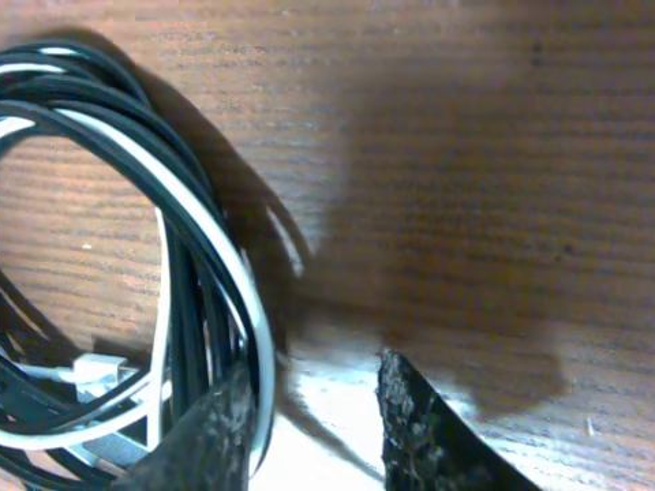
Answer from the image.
Q: Looking at this photo, what's the depth of the white plug near 98,371?
[A] 34.1 cm
[B] 20.3 cm
[C] 12.1 cm
[D] 57.2 cm
A: [C] 12.1 cm
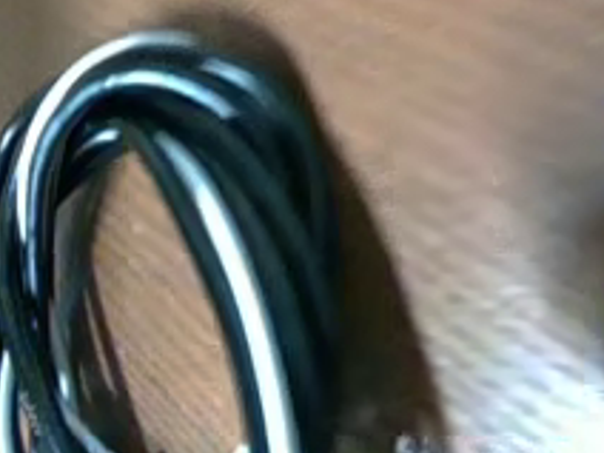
Q: Looking at this photo, what's the depth of the coil near 277,280?
[A] 22.7 cm
[B] 7.5 cm
[C] 13.0 cm
A: [C] 13.0 cm
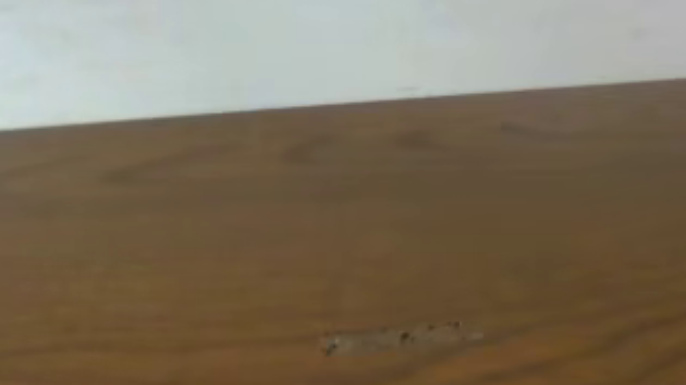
Q: Looking at this photo, what's the depth of the spot at 49,257?
[A] 42.5 cm
[B] 62.8 cm
A: [A] 42.5 cm
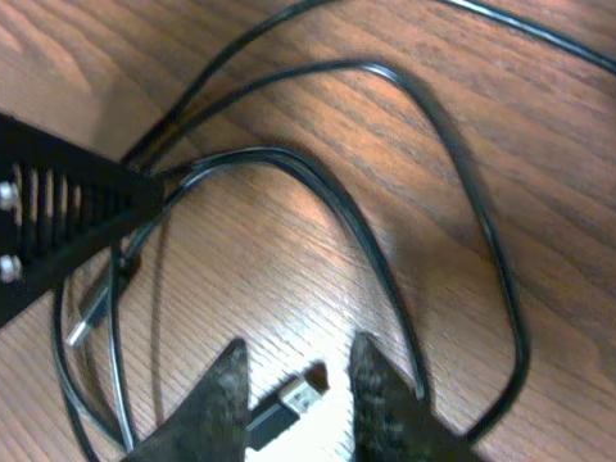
Q: Looking at this photo, what's the depth of the spot at 193,85?
[A] 33.9 cm
[B] 10.3 cm
[C] 5.6 cm
[D] 18.7 cm
A: [D] 18.7 cm
